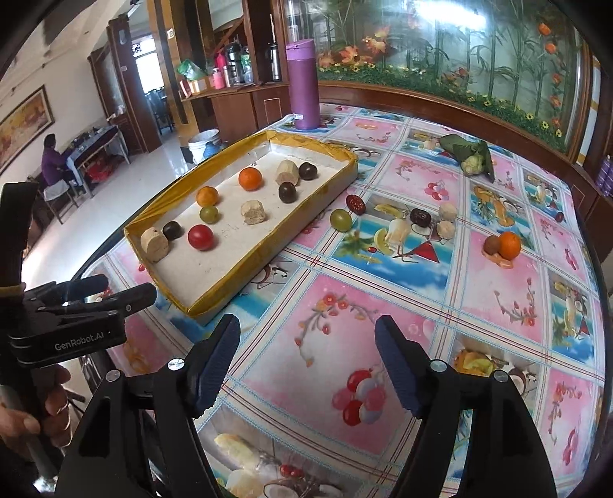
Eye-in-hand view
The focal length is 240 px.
(1) How far does the dark plum located at (172, 230) lie from the point of view of this shot, in centimetres?
Solution: 27.1 centimeters
(2) When you look at this photo, can you tell me which of the two, the red tomato located at (200, 237) or the purple flask located at (302, 85), is positioned farther away from the camera that took it?
Solution: the purple flask
(3) Any idea how far the shallow tray located at (214, 304) is from the surface at (345, 201), in centimetres?
Solution: 20.3 centimeters
(4) Give the depth of the surface at (261, 61) relative to the camera. In centimetres, please.
Solution: 117.3 centimeters
(5) What's nearer the camera in this picture, the orange mandarin located at (207, 196) or the pale banana chunk located at (154, 244)?
Solution: the pale banana chunk
(6) How far into the scene is the loose green grape located at (340, 220), counting from the camera, in centimetres?
Solution: 25.5 centimeters
